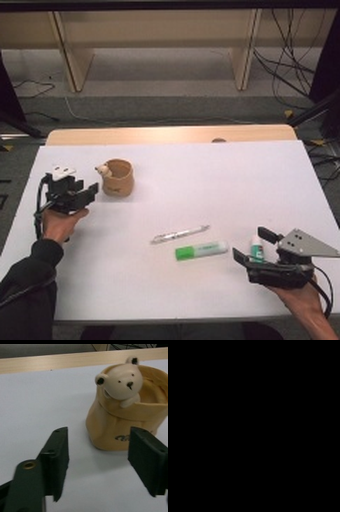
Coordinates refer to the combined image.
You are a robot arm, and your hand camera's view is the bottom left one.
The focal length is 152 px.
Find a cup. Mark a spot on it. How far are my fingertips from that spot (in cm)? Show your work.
Where the fingertips would meet: at (100, 436), depth ≈ 11.2 cm
Cup: at (132, 418), depth ≈ 13.5 cm
Ahead = object depth − fingertip depth = 13.5 − 11.2 = 2.3 cm
Right of the fingertips ≈ 3.1 cm
Down from the fingertips ≈ -1.5 cm
Total distance = √(ahead² + right² + down²) = √(2.3² + 3.1² + (-1.5)²) = 4.1 cm
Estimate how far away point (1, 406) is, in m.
0.213
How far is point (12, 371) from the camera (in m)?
0.301
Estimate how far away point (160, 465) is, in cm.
7.0
